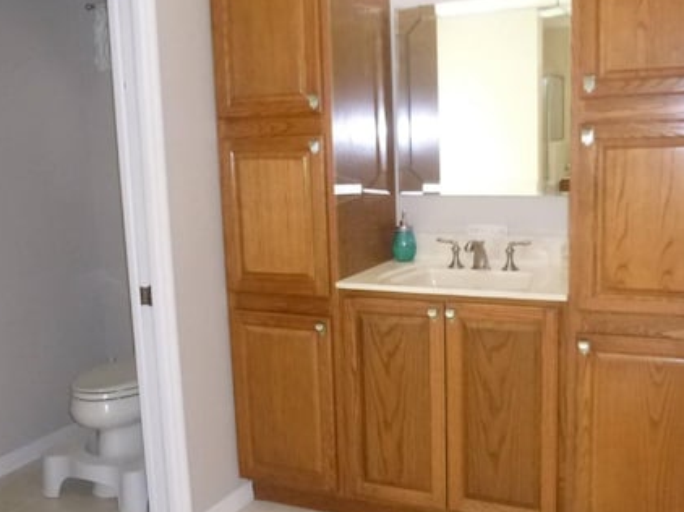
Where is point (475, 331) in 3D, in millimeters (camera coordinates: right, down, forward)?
(423, 239, 2444)

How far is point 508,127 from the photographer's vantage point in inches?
112

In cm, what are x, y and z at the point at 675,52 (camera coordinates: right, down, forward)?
(89, -54, 208)

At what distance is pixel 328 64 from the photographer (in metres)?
2.53

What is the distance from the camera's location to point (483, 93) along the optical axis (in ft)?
9.37

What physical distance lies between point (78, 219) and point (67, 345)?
0.61 metres

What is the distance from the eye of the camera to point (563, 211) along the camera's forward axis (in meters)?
2.79

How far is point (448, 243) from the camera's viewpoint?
2.98 meters

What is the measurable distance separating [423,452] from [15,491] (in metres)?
1.76

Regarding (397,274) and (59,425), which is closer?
(397,274)

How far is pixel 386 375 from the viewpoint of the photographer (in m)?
2.60

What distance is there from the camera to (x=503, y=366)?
2423 millimetres

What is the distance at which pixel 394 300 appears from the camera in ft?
8.35

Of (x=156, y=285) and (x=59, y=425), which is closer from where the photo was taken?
(x=156, y=285)

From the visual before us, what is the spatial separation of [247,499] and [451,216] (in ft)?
4.40

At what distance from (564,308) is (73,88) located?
254 cm

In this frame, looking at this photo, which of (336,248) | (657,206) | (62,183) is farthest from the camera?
(62,183)

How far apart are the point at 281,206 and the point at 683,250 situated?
128cm

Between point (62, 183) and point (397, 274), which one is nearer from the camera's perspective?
point (397, 274)

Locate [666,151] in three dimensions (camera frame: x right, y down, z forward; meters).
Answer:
(0.89, -0.29, 2.12)

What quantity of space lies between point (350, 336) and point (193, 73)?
1034 mm

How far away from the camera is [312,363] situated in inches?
106

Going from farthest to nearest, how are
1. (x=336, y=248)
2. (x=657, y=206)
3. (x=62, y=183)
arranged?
(x=62, y=183) → (x=336, y=248) → (x=657, y=206)
